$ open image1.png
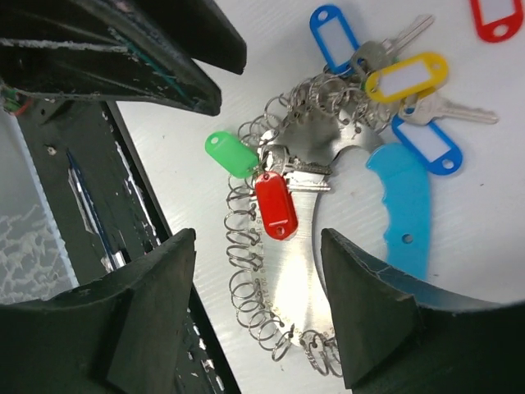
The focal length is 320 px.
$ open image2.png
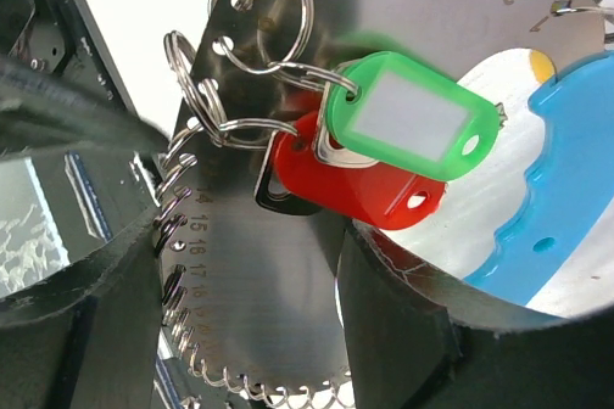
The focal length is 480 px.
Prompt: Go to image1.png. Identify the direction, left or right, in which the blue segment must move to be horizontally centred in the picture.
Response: left

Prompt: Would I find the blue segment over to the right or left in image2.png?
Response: right

